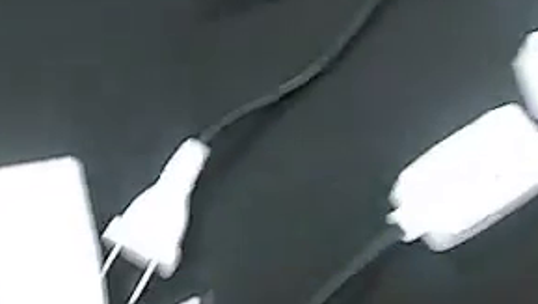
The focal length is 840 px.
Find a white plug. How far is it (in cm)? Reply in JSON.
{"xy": [475, 176], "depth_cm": 27.3}
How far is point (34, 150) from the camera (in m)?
0.281
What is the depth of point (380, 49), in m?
0.318
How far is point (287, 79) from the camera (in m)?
0.307
